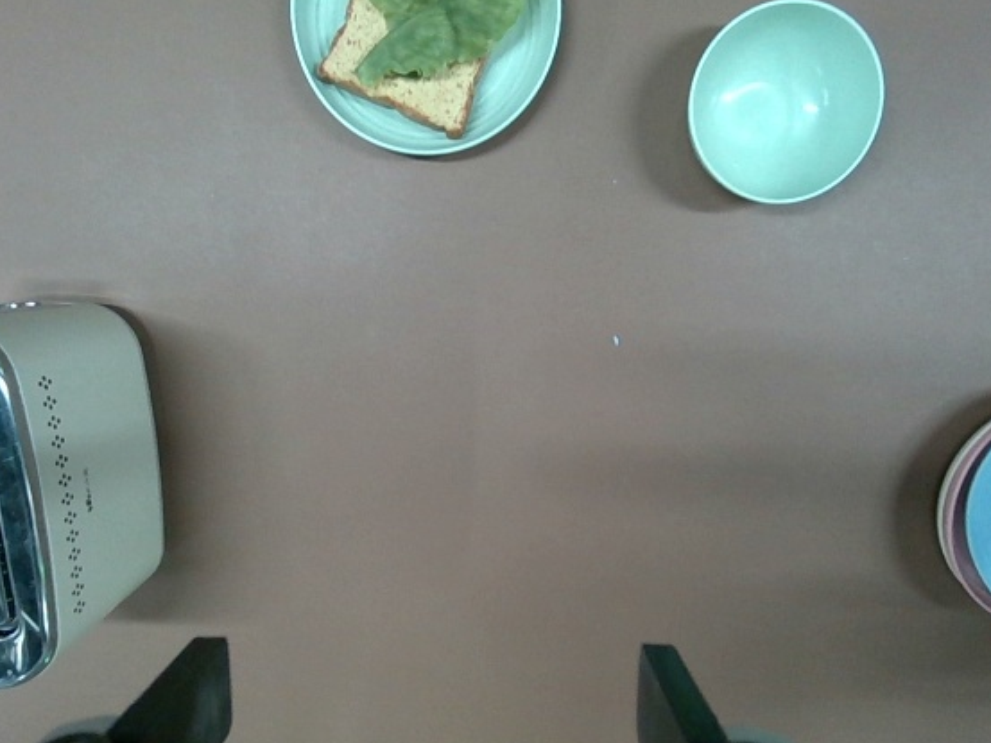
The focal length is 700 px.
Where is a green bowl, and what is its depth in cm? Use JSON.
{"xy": [785, 99], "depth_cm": 52.2}
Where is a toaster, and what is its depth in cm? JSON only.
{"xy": [29, 452], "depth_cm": 43.4}
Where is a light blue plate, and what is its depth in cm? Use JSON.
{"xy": [518, 67], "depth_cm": 52.5}
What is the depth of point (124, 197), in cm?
56.0
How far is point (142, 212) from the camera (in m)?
0.56
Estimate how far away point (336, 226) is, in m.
0.56
